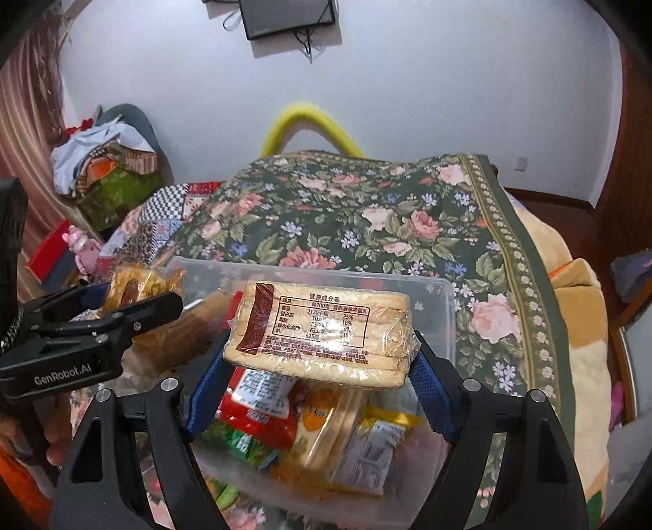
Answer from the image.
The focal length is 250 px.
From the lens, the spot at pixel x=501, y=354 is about 17.2 cm away.
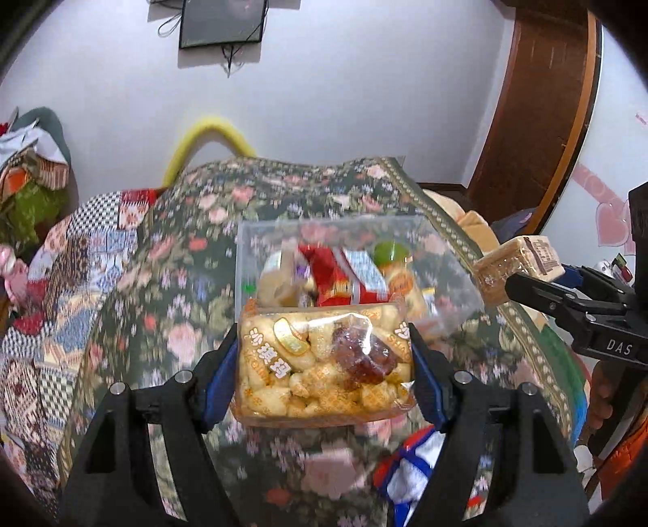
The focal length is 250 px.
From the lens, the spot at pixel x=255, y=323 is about 9.4 cm away.
